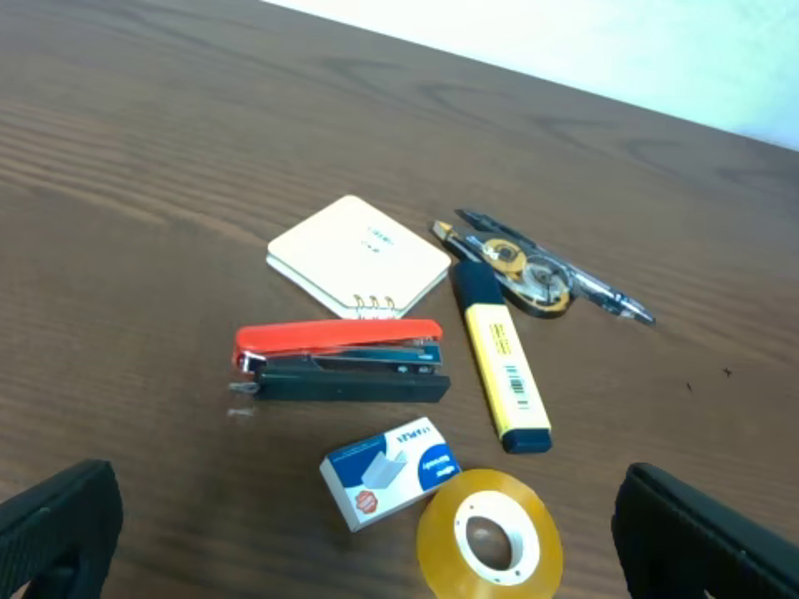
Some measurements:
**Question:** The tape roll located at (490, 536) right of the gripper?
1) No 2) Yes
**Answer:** 2

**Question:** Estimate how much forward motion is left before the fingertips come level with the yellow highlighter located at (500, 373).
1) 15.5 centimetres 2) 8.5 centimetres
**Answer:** 1

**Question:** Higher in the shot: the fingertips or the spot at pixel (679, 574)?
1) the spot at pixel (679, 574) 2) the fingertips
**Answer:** 2

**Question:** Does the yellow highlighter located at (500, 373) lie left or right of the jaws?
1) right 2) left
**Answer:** 1

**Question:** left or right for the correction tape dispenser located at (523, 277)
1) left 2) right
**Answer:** 2

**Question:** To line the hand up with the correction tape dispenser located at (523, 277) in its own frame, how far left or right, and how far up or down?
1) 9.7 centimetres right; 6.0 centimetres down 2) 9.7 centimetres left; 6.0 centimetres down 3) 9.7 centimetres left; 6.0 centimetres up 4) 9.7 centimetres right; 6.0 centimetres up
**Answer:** 1

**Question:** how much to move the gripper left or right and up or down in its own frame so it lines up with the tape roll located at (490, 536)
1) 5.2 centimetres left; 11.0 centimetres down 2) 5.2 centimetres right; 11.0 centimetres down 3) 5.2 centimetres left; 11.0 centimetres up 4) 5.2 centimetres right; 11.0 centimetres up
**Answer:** 2

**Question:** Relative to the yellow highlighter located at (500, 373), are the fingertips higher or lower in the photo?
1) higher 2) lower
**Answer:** 2

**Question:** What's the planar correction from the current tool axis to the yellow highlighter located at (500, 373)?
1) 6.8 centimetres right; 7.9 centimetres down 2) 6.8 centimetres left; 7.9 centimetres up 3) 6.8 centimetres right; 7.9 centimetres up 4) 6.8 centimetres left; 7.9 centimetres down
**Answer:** 1

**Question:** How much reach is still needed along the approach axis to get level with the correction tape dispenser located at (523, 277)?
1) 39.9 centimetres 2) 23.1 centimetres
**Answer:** 2

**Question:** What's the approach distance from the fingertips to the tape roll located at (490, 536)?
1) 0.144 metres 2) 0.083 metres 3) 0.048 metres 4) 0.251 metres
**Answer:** 2

